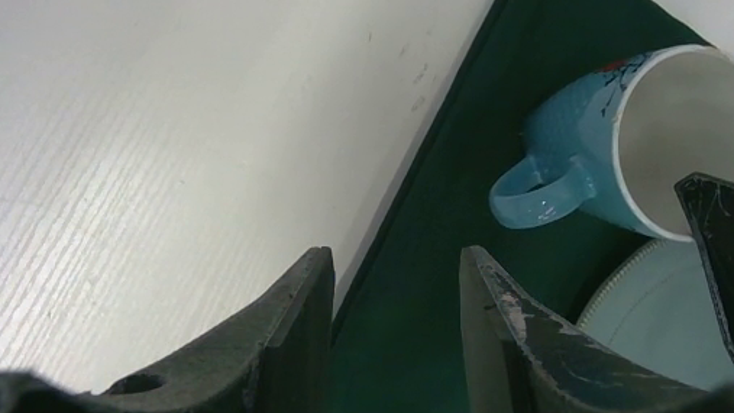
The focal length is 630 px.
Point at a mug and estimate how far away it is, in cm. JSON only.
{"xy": [663, 118], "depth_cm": 30.6}
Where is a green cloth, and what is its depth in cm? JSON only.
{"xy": [571, 21], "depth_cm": 35.1}
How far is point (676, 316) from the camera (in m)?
0.372
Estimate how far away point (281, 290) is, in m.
0.112
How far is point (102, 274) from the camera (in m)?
0.292
